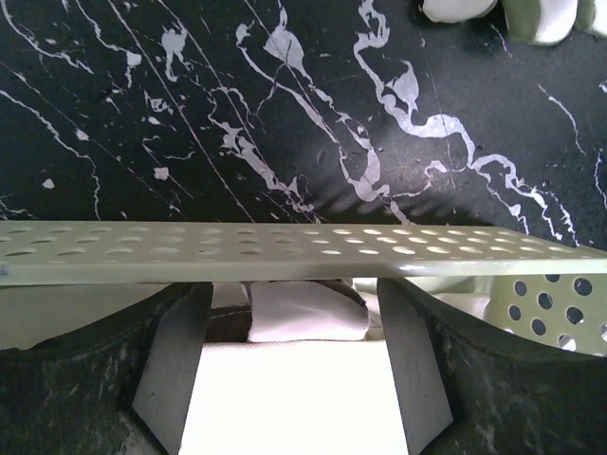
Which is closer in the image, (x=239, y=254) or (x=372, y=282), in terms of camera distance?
(x=239, y=254)

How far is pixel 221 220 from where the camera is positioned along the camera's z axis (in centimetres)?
18.3

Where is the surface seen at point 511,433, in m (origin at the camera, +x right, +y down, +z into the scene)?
(0.035, 0.033, 0.060)

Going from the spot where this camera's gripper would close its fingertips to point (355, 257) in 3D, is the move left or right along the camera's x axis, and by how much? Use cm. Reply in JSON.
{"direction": "right", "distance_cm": 2.0}

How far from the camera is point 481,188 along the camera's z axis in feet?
0.672

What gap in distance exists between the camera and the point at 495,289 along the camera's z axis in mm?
215

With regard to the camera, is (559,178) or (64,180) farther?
(559,178)

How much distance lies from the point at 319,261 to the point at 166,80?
4.35 inches

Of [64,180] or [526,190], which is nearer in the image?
[64,180]

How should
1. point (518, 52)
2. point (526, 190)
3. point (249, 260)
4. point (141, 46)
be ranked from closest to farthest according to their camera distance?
1. point (249, 260)
2. point (141, 46)
3. point (518, 52)
4. point (526, 190)

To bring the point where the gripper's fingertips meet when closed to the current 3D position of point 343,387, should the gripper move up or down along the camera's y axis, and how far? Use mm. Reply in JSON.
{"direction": "down", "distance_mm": 68}

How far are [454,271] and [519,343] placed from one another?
0.139 feet

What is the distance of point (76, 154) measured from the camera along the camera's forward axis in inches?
6.40

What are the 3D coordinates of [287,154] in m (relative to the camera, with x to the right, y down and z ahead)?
(-0.004, -0.037, 0.180)

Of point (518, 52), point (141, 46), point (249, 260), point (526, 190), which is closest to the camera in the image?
point (249, 260)

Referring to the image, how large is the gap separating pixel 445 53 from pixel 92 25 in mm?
160

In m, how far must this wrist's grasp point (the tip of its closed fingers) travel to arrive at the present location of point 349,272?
0.043

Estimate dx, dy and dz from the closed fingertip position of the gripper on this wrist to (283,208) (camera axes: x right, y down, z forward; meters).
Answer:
(-0.006, -0.030, 0.037)

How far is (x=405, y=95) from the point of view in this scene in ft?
0.600

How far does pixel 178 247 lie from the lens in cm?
12.1

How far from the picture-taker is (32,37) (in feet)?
0.486

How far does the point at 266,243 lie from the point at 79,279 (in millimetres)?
63

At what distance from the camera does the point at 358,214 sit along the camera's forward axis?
19.6cm

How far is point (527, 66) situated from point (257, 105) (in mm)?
142

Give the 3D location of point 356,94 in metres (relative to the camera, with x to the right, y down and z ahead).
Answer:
(0.029, -0.066, 0.178)

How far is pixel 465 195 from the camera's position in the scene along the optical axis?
20.4 cm

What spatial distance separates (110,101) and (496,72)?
0.613 ft
